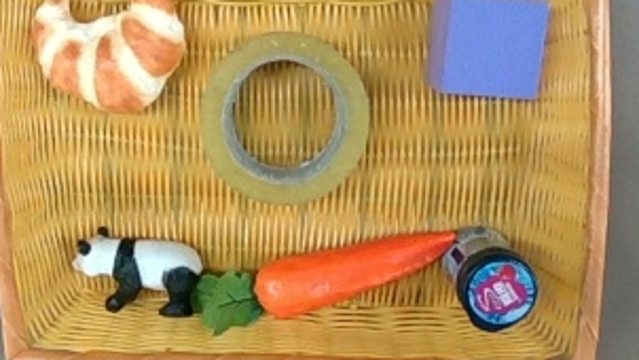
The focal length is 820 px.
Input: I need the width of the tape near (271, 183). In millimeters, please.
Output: Just about 112 millimeters.
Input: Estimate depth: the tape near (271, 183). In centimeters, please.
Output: 55.6 centimeters or so.
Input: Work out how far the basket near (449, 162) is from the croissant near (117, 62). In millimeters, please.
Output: roughly 239 millimeters
